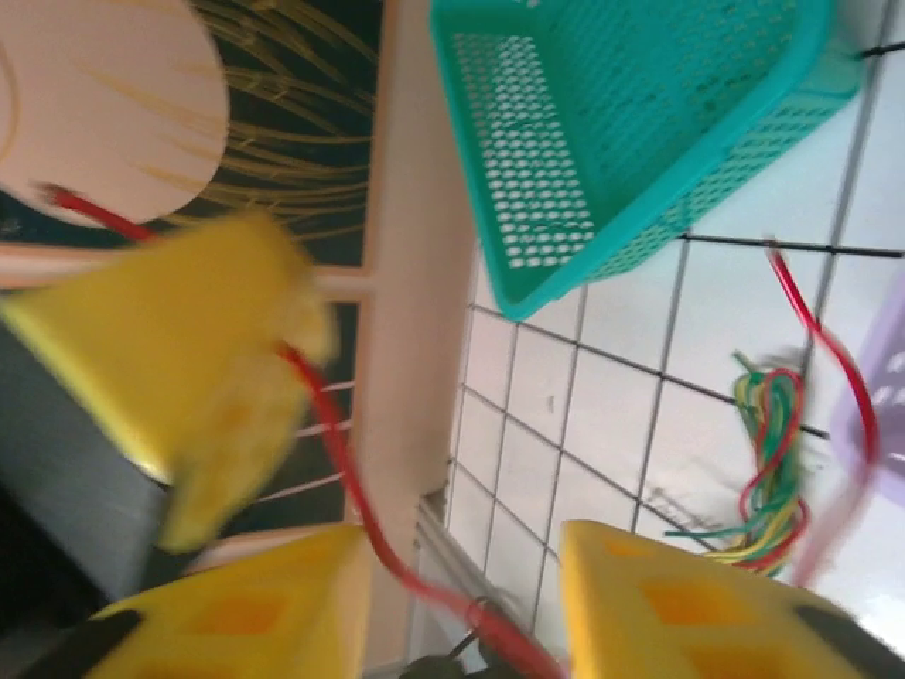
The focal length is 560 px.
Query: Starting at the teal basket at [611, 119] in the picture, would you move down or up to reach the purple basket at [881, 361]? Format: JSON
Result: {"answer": "down"}
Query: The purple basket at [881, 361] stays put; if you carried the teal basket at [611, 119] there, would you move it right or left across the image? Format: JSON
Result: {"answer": "right"}
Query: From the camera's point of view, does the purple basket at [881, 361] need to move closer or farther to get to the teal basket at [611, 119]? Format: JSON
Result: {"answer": "farther"}
